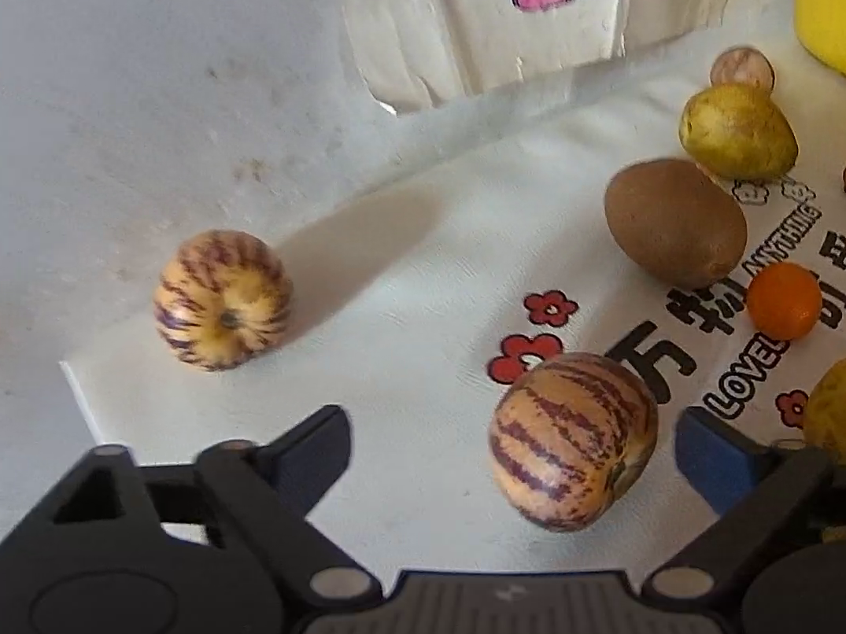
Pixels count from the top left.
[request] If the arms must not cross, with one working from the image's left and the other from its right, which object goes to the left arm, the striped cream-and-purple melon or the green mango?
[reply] the striped cream-and-purple melon
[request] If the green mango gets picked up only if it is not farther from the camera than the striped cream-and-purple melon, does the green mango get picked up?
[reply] no
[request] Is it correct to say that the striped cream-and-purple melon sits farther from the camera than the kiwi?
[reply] no
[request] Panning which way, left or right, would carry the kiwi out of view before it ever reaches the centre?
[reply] left
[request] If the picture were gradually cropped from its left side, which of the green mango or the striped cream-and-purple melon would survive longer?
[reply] the green mango
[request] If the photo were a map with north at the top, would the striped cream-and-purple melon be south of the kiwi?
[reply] yes
